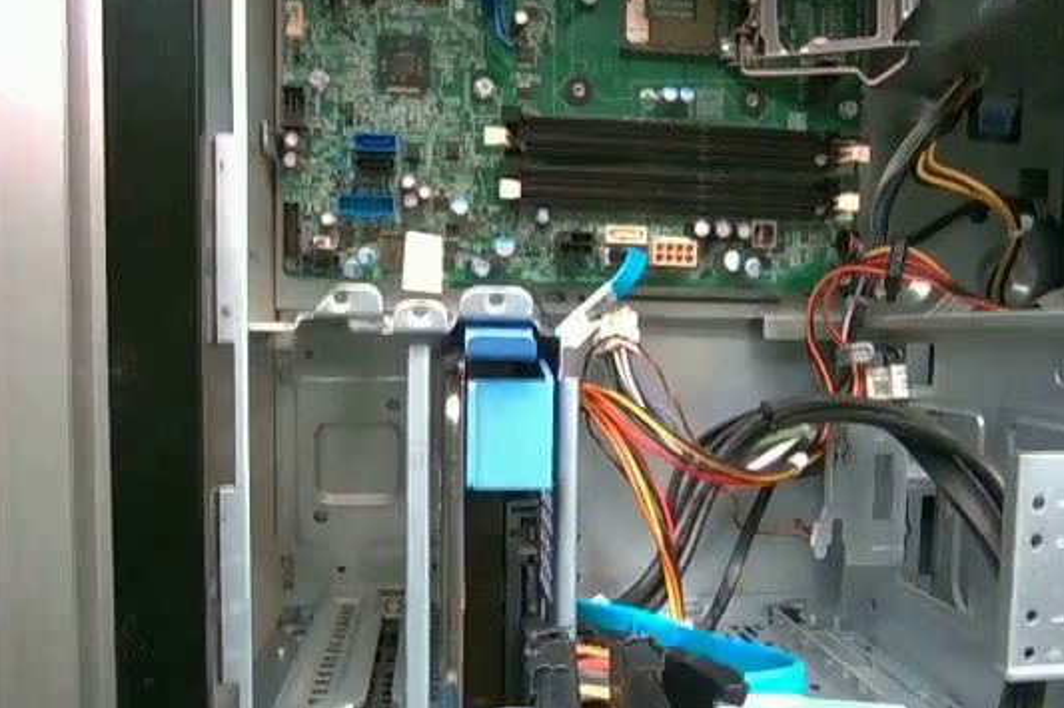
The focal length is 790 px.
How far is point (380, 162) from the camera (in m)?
0.31
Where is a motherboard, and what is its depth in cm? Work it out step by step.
Location: (518, 100)
Opposite edges: (280, 94), (861, 94)
Apparent size = 861 − 280 = 581 px
True size ≈ 24.4 cm
Depth = focal length × true size / apparent size = 790 × 24.4 / 581 = 33.2 cm
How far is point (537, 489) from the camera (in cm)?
19.7
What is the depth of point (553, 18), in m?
0.33
